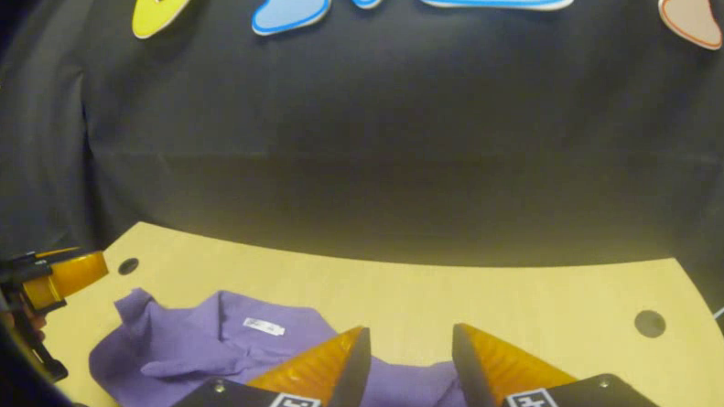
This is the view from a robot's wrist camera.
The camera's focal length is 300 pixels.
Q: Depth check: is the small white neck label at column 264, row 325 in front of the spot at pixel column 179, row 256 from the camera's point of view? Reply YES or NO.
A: YES
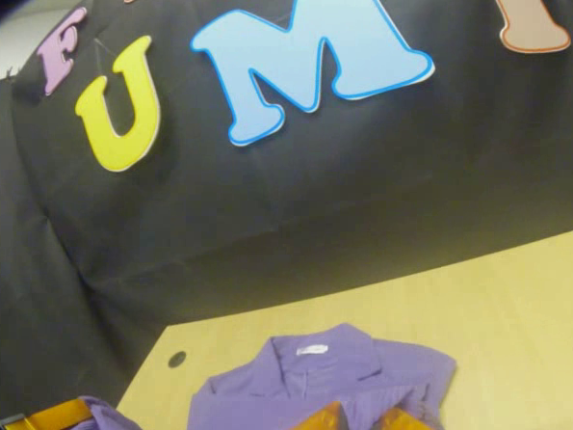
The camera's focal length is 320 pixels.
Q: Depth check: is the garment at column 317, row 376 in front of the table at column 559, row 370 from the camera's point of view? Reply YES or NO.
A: NO
